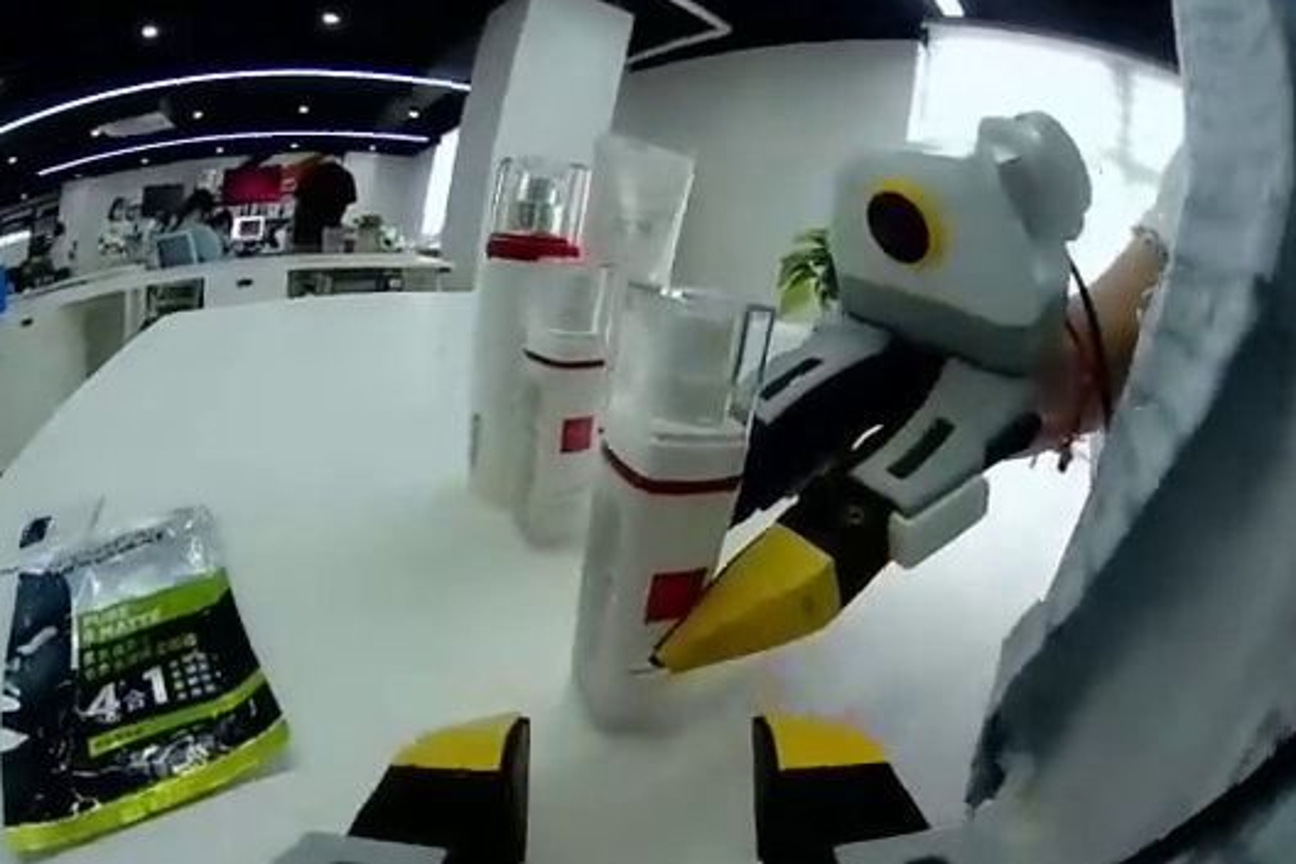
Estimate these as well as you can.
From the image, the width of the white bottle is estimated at 0.031 metres.
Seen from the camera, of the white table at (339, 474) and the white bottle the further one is the white table.
